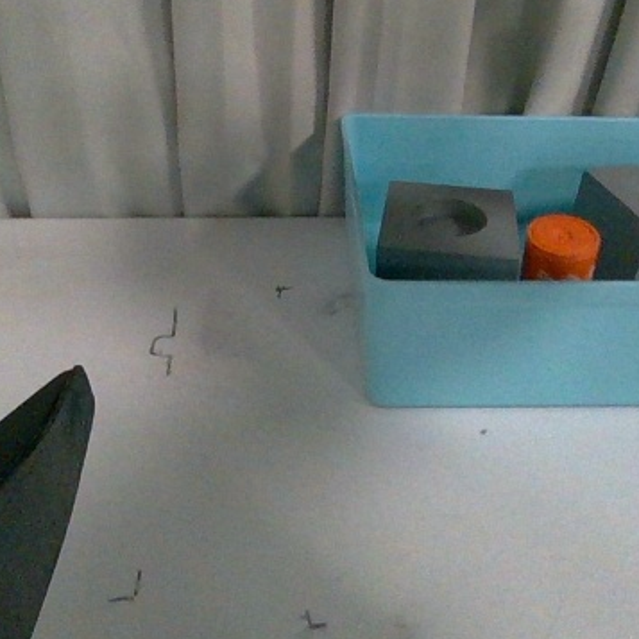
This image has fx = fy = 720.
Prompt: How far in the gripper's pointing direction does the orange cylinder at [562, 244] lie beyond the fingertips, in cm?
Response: About 30.8 cm along the axis.

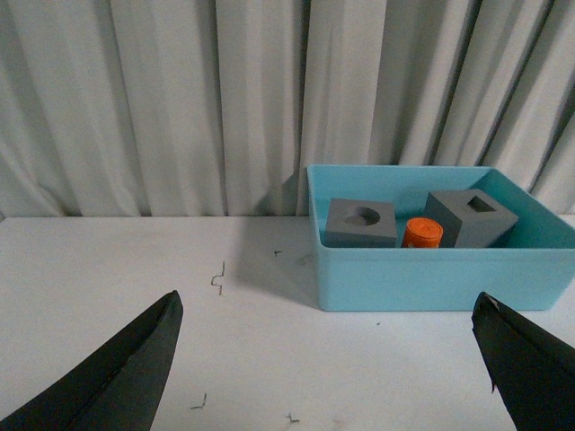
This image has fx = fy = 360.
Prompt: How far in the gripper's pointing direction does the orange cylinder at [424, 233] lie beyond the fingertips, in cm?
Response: About 30.6 cm along the axis.

